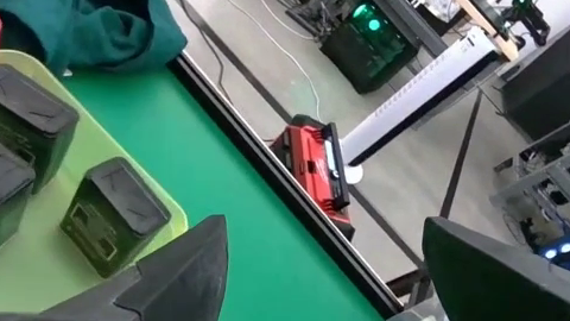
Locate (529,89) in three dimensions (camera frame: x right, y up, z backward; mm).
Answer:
(3026, 875, -4671)

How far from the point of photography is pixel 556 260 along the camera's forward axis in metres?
3.06

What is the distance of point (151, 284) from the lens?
0.219ft

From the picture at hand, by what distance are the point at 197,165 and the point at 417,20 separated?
275.1 cm

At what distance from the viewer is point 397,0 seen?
2774 mm

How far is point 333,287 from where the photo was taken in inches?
17.09

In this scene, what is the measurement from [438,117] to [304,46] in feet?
5.42

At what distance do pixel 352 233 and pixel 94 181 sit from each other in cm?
106.8

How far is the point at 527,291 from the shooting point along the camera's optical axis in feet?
0.21

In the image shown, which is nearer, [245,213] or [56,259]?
[56,259]

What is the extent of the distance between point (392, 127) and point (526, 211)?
235.4 cm

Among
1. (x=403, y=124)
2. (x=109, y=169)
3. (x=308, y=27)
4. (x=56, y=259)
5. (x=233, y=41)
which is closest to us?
(x=109, y=169)

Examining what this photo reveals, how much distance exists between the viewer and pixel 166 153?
0.40 m

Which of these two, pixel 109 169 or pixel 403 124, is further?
pixel 403 124

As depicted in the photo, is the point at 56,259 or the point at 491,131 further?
the point at 491,131

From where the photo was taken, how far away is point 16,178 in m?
0.22

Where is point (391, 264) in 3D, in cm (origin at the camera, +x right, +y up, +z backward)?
(55.5, -54.2, -198.5)

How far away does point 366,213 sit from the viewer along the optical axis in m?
2.11

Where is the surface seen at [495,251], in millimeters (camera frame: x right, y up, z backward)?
(44, -19, -78)

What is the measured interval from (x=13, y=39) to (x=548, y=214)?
396.2cm

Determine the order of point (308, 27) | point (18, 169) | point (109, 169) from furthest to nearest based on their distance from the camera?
point (308, 27) → point (109, 169) → point (18, 169)

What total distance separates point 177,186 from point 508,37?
9.379ft

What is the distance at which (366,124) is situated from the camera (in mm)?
2049
